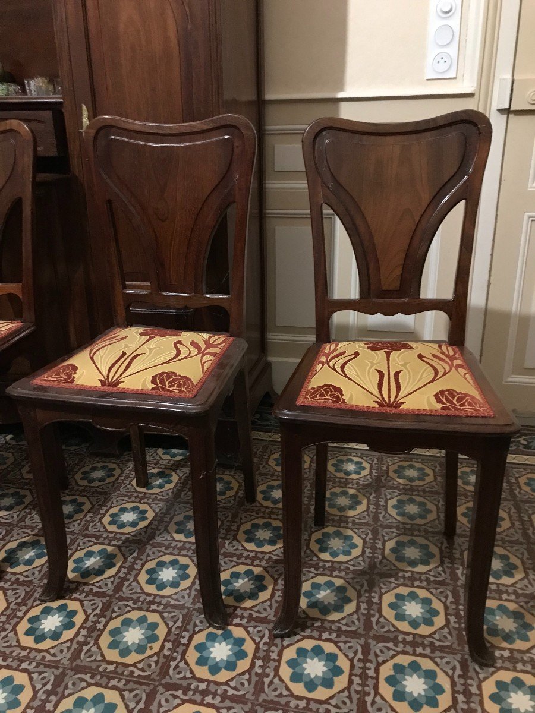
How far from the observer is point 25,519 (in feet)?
5.26

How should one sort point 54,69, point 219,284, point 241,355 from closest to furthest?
1. point 241,355
2. point 219,284
3. point 54,69

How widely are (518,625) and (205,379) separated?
2.84 feet

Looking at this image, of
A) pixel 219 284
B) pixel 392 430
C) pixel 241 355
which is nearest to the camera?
pixel 392 430

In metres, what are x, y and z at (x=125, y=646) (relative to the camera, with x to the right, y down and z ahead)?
(-0.30, 0.61, 1.17)

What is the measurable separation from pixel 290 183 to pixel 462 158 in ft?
2.77

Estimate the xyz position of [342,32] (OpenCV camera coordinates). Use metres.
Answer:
(0.25, -1.07, 1.83)

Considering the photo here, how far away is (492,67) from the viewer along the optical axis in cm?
175

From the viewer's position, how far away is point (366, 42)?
5.98 feet

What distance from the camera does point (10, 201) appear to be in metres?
1.53

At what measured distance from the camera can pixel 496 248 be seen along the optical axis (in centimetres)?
193

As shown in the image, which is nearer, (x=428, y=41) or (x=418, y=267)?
(x=418, y=267)

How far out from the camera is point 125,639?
1188 mm

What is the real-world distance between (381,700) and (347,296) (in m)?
1.37

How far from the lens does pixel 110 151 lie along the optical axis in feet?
4.50

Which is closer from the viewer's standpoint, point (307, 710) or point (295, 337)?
point (307, 710)

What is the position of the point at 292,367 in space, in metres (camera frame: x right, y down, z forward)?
(0.10, 0.04, 2.25)

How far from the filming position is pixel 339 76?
6.15 ft

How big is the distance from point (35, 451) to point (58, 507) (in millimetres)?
155

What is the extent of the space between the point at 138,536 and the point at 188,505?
186mm

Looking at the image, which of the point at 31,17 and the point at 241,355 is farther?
the point at 31,17

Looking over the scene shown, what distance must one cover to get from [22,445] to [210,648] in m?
1.19

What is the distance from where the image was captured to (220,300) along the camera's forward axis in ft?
4.57
